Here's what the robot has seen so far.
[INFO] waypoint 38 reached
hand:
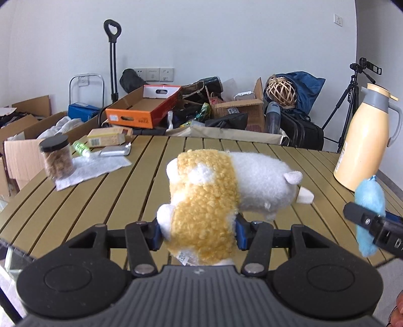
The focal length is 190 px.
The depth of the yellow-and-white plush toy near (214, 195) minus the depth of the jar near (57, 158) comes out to -24 cm.
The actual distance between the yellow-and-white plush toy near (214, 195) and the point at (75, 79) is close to 139 cm.
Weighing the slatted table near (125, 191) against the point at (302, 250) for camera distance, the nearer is the point at (302, 250).
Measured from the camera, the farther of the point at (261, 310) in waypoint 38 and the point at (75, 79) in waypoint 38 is the point at (75, 79) in waypoint 38.
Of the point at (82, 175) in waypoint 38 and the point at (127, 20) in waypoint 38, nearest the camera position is the point at (82, 175) in waypoint 38.
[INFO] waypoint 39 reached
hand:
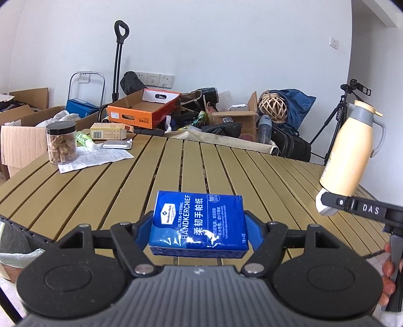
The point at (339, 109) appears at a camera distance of 98 cm.
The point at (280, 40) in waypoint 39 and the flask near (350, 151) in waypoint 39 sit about 102 cm from each other.
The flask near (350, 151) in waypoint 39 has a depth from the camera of 43 cm.
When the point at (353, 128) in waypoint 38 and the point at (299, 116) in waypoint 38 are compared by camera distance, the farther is the point at (299, 116) in waypoint 38.
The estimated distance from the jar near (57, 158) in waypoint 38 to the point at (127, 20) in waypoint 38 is 104 cm.
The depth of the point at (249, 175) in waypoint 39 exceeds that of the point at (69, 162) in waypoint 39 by 12 cm.
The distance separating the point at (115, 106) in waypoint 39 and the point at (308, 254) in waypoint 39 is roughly 82 cm.
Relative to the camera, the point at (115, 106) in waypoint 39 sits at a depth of 71 cm.
